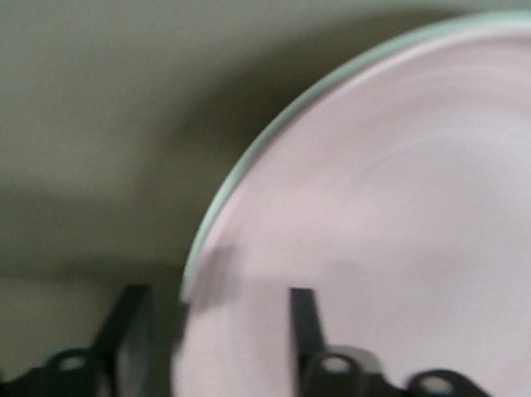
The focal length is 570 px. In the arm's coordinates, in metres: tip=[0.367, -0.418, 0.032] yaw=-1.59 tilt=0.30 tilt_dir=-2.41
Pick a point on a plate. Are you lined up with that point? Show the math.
Plate: at (489, 192)
Going straight down, the gripper lands at: (210, 305)
Error right in the picture ~ 0.096 m
Error up in the picture ~ 0.028 m
Picture right, in the arm's axes = (cos(yaw), sin(yaw)) = (cos(-1.59), sin(-1.59)) = (-0.019, -1.000)
Picture up, in the arm's axes = (-sin(yaw), cos(yaw)) = (1.000, -0.019)
Move = error right * picture right + error up * picture up = 0.096 * (-0.019, -1.000) + 0.028 * (1.000, -0.019) = (0.026, -0.097) m
Goal = tip + move = (0.367, -0.418) + (0.026, -0.097) = (0.393, -0.515) m
Distance to move = sqrt(0.026**2 + (-0.097)**2) = 0.100 m
Lined up (within 0.02 m)? 0.100 >= 0.02, so no
